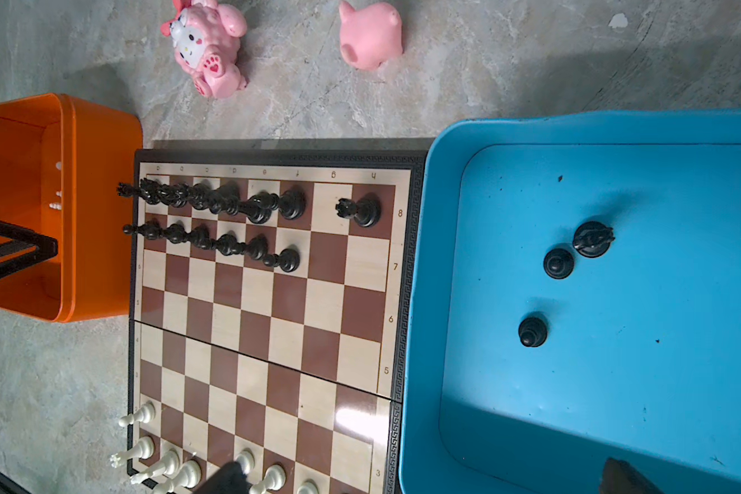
In a 1x2 grid whose cells are indexed by increasing x, which cell contains the pink pig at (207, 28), column 1 or column 0?
Answer: column 0
Which border of the image, right or left, is farther from the blue tray at (737, 361)?
Answer: left
If one sentence says the pink pig is not left of centre and another says the pink pig is not right of centre, which sentence is wrong, the second or the first?
Answer: the first
